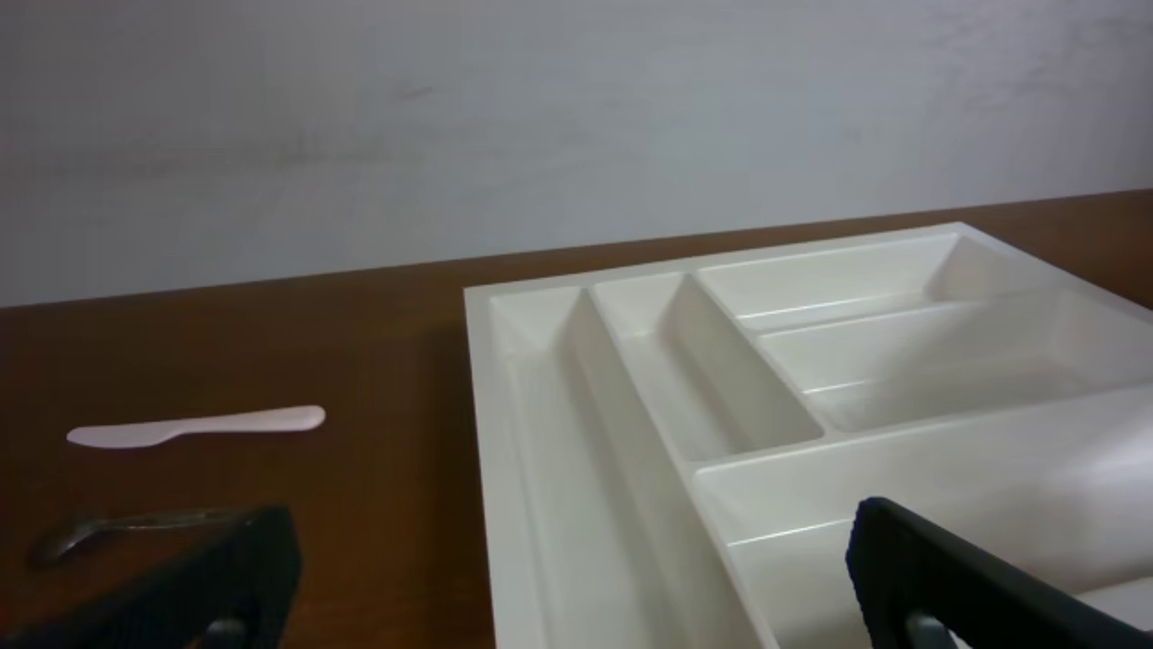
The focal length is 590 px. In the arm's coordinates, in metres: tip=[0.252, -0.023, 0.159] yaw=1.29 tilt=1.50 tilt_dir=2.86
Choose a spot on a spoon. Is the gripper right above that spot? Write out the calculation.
Spoon: pixel (81, 529)
Where the gripper would land: below the picture
Error right in the picture ≈ -0.278 m
Error up in the picture ≈ 0.152 m
Picture right, in the arm's axes = (cos(yaw), sin(yaw)) = (cos(1.29), sin(1.29)) = (0.277, 0.961)
Picture up, in the arm's axes = (-sin(yaw), cos(yaw)) = (-0.961, 0.277)
Move = error right · picture right + error up · picture up = -0.278 · (0.277, 0.961) + 0.152 · (-0.961, 0.277) = (-0.223, -0.225) m
New position = tip + move = (0.252, -0.023) + (-0.223, -0.225) = (0.029, -0.248) m
Length of the move = √((-0.223)² + (-0.225)²) = 0.317 m
Lined up (within 0.02 m)? 0.317 ≥ 0.02, so no
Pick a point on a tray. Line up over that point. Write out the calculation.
Tray: pixel (723, 393)
Where the gripper would land: below the picture
Error right in the picture ≈ 0.088 m
Error up in the picture ≈ 0.244 m
Picture right, in the arm's axes = (cos(yaw), sin(yaw)) = (cos(1.29), sin(1.29)) = (0.277, 0.961)
Picture up, in the arm's axes = (-sin(yaw), cos(yaw)) = (-0.961, 0.277)
Move = error right · picture right + error up · picture up = 0.088 · (0.277, 0.961) + 0.244 · (-0.961, 0.277) = (-0.210, 0.152) m
New position = tip + move = (0.252, -0.023) + (-0.210, 0.152) = (0.042, 0.129) m
Length of the move = √((-0.210)² + 0.152²) = 0.259 m
Lined up to begin with (within 0.02 m)? 0.259 ≥ 0.02, so no
